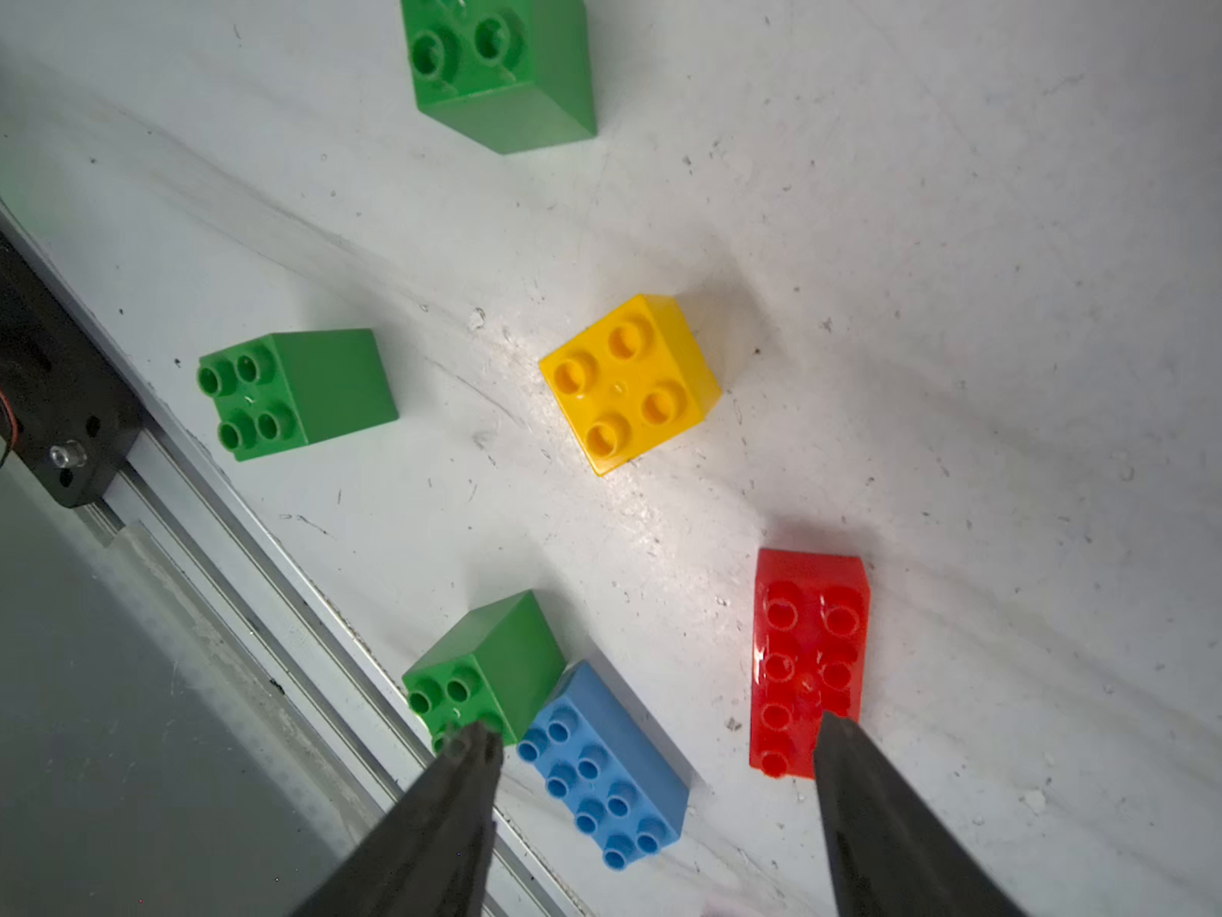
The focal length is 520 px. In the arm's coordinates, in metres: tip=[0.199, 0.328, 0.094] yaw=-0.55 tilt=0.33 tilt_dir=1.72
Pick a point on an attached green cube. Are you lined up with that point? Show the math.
Attached green cube: pixel (489, 673)
Spot straight below the gripper: (712, 571)
Offset right in the image ≈ -0.064 m
Offset up in the image ≈ -0.024 m
Image right, in the arm's axes = (cos(yaw), sin(yaw)) = (cos(-0.55), sin(-0.55)) = (0.853, -0.523)
Image up, in the arm's axes = (-sin(yaw), cos(yaw)) = (0.523, 0.853)
Move = offset right × image right + offset up × image up = -0.064 × (0.853, -0.523) + (-0.024) × (0.523, 0.853) = (-0.067, 0.013) m
New position = tip + move = (0.199, 0.328) + (-0.067, 0.013) = (0.132, 0.341) m
Length of the move = √((-0.067)² + 0.013²) = 0.068 m
Lined up (within 0.02 m)? 0.068 ≥ 0.02, so no
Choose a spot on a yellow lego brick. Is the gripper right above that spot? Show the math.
Yellow lego brick: pixel (632, 380)
Spot straight below the gripper: (712, 571)
Offset right in the image ≈ -0.015 m
Offset up in the image ≈ 0.061 m
Image right, in the arm's axes = (cos(yaw), sin(yaw)) = (cos(-0.55), sin(-0.55)) = (0.853, -0.523)
Image up, in the arm's axes = (-sin(yaw), cos(yaw)) = (0.523, 0.853)
Move = offset right × image right + offset up × image up = -0.015 × (0.853, -0.523) + 0.061 × (0.523, 0.853) = (0.019, 0.060) m
New position = tip + move = (0.199, 0.328) + (0.019, 0.060) = (0.218, 0.388) m
Length of the move = √(0.019² + 0.060²) = 0.063 m
Lined up (within 0.02 m)? 0.063 ≥ 0.02, so no
